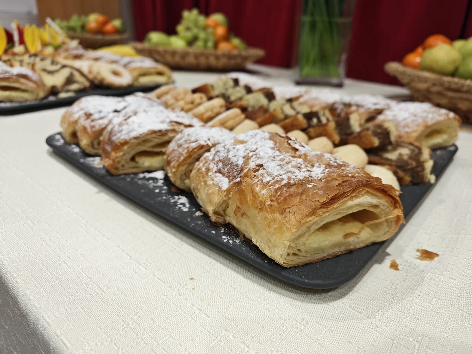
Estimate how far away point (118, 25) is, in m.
1.386
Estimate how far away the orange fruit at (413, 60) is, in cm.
79.0
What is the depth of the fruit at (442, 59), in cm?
81.0
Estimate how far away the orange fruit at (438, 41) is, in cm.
78.0
